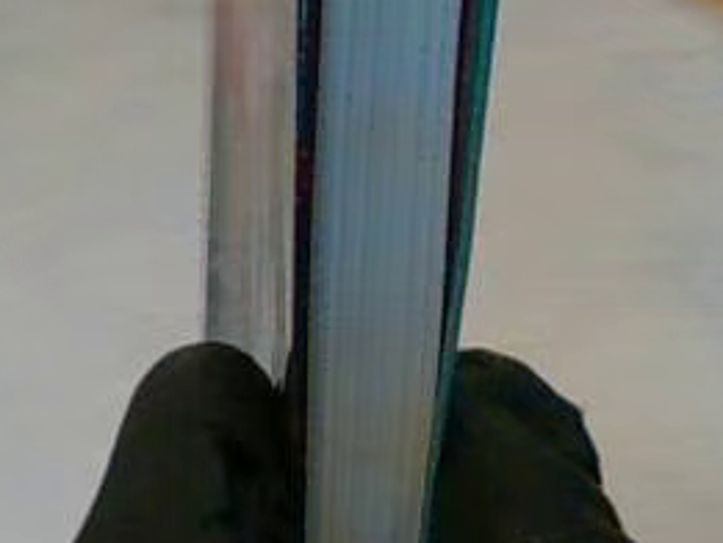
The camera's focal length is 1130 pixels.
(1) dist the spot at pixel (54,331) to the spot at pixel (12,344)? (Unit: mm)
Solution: I'd say 18 millimeters.
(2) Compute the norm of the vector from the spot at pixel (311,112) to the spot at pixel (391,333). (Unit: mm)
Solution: It's about 14 millimeters.
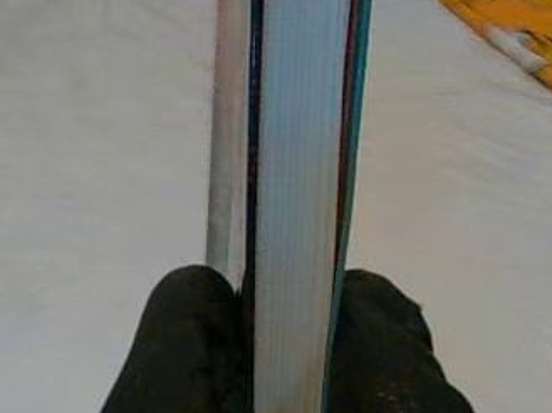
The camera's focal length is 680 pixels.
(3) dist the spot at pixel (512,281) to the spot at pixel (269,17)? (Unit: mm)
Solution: I'd say 381 millimeters.
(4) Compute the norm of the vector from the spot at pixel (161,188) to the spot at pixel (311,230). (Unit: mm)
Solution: It's about 444 millimeters.
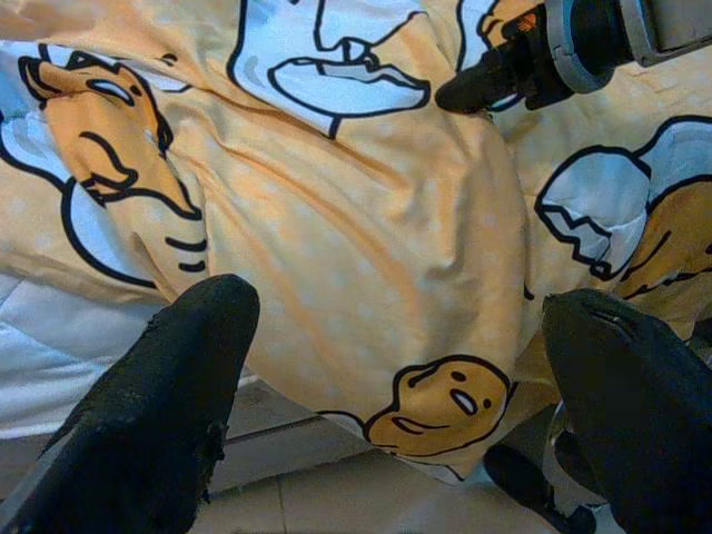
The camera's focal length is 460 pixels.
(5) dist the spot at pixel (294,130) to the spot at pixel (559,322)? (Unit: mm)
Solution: I'd say 304 millimeters.
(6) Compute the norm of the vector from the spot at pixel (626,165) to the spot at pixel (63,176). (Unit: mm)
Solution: It's about 427 millimeters.
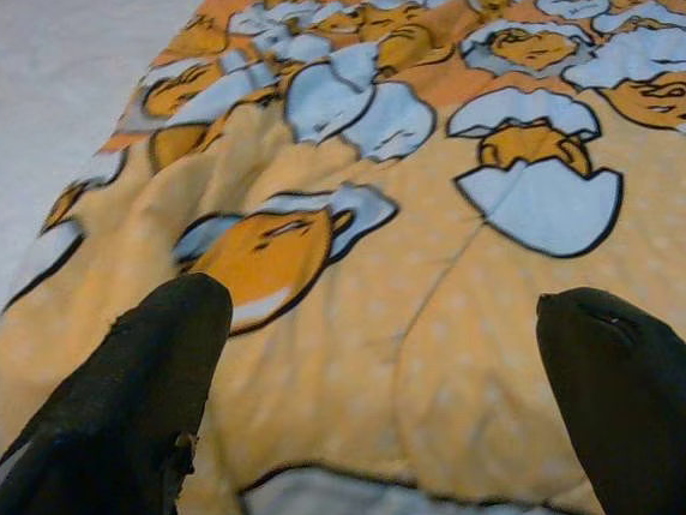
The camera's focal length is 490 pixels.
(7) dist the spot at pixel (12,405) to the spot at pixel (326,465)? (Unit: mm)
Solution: I'd say 190 millimeters.
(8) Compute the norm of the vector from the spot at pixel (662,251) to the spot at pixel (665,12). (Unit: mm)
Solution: It's about 513 millimeters.
